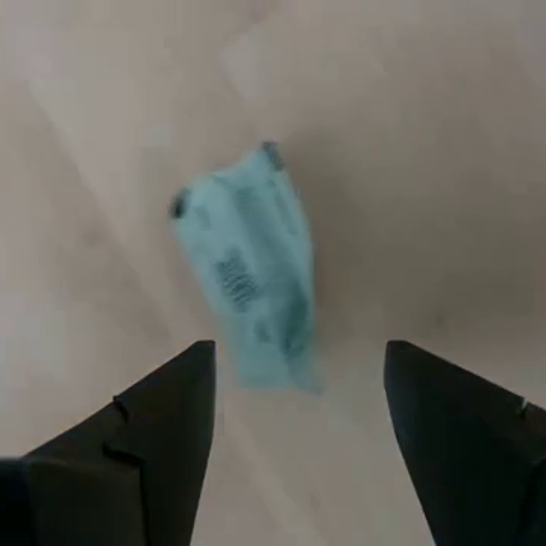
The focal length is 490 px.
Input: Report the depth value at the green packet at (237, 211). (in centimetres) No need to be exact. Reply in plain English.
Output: Its depth is about 12 cm.
